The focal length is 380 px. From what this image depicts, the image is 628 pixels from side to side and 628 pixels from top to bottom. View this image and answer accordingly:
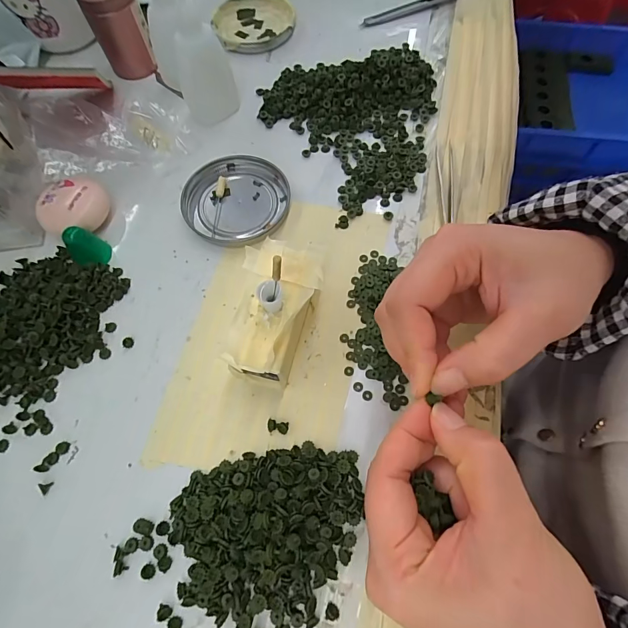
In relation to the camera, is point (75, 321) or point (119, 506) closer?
point (119, 506)

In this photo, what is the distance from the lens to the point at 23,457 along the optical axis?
8.78 inches

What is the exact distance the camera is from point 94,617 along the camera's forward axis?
0.625ft

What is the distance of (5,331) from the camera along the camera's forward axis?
0.246 m

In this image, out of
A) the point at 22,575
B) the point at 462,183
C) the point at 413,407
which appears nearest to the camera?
the point at 413,407

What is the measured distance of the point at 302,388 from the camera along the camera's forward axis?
0.233 m

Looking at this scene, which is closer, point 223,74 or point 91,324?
point 91,324

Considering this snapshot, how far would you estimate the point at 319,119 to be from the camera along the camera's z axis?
31.7 cm

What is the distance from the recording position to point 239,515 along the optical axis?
0.196 metres

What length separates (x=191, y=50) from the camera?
274 mm

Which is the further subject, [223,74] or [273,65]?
[273,65]

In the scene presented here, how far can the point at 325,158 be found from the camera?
0.307 metres

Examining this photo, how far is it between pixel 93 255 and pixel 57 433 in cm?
11.8

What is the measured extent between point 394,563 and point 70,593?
0.172 m

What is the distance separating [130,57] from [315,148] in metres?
0.193

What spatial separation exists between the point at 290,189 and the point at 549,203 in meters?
0.174

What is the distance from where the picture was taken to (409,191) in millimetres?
288

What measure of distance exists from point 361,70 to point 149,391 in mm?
304

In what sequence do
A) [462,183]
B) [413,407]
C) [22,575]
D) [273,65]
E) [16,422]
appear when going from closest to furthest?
[413,407], [22,575], [16,422], [462,183], [273,65]

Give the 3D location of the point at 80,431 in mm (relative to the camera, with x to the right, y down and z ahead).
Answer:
(-140, 70, 227)

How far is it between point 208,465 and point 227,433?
19 millimetres

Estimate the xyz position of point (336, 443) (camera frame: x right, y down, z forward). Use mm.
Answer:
(13, 75, 220)

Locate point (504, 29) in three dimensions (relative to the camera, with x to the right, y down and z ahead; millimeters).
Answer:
(179, -267, 357)
